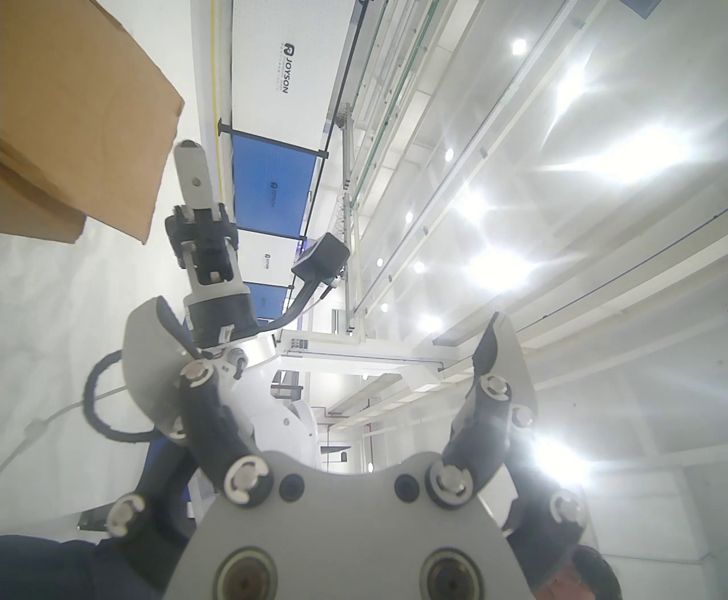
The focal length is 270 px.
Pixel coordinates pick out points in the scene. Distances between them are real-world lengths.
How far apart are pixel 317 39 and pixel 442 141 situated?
11.210 ft

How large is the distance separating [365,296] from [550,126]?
14.673 ft

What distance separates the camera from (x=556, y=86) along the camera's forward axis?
10.896ft

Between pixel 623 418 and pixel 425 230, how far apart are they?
4253 millimetres

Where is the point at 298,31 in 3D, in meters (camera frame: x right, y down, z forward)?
(-0.448, -2.177, 2.079)

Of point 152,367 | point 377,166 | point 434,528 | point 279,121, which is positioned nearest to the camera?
point 434,528

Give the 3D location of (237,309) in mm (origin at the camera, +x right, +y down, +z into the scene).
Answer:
(-97, 8, 228)

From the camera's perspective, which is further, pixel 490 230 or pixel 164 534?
pixel 490 230

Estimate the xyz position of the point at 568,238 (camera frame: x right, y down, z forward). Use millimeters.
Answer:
(3080, -874, 3777)

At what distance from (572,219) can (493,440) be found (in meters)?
4.84

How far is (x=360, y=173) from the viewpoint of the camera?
20.340 ft

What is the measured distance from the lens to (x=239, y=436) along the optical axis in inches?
2.82

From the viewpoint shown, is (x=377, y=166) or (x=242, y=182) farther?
(x=377, y=166)

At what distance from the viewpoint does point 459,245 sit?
16.819 ft

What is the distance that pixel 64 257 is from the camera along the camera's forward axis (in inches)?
8.58

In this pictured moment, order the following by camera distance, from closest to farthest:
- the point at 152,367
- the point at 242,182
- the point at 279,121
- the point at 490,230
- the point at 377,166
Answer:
the point at 152,367, the point at 279,121, the point at 242,182, the point at 490,230, the point at 377,166

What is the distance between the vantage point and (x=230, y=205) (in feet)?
12.04

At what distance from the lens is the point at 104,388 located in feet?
0.99

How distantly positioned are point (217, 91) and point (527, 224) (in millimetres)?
4372

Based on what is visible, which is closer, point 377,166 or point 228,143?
point 228,143

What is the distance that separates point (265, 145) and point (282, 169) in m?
0.31

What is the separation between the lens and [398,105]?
5.02 meters

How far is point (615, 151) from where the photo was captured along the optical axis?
3.07 meters
